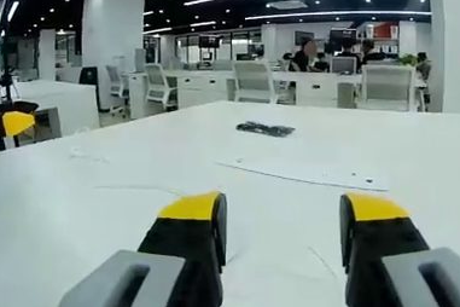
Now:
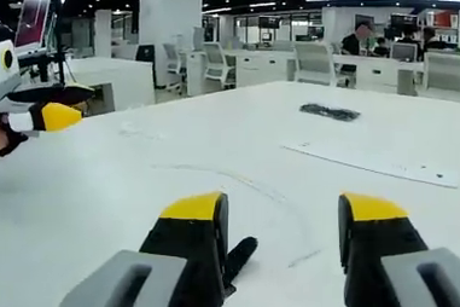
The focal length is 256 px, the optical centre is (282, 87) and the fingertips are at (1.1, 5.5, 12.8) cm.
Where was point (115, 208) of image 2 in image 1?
[65, 230]
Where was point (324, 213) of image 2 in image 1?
[260, 222]
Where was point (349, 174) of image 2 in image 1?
[283, 186]
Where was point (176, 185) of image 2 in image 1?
[126, 205]
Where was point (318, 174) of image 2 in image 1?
[254, 187]
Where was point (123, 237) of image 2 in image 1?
[79, 255]
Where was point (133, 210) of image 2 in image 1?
[84, 233]
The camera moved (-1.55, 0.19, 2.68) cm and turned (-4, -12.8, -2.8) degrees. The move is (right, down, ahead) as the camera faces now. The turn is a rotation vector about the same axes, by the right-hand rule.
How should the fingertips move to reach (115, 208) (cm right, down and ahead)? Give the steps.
Same point in image 1: (65, 230)
Lens distortion: too large to triangulate
Estimated depth ≈ 21.9 cm
Right of the camera ≈ -18.8 cm
Down from the camera ≈ 13.6 cm
Offset = (right, down, depth) - fingertips = (-18.8, 13.6, 21.9) - (1.1, 5.5, 12.8) = (-19.9, 8.1, 9.1) cm
Is that point where the fingertips would close? no
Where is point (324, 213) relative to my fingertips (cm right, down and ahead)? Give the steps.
Same point in image 1: (260, 222)
Lens distortion: too large to triangulate
Estimated depth ≈ 24.7 cm
Right of the camera ≈ 4.5 cm
Down from the camera ≈ 13.4 cm
Offset = (right, down, depth) - fingertips = (4.5, 13.4, 24.7) - (1.1, 5.5, 12.8) = (3.4, 7.9, 11.9) cm
Is that point where the fingertips would close? no
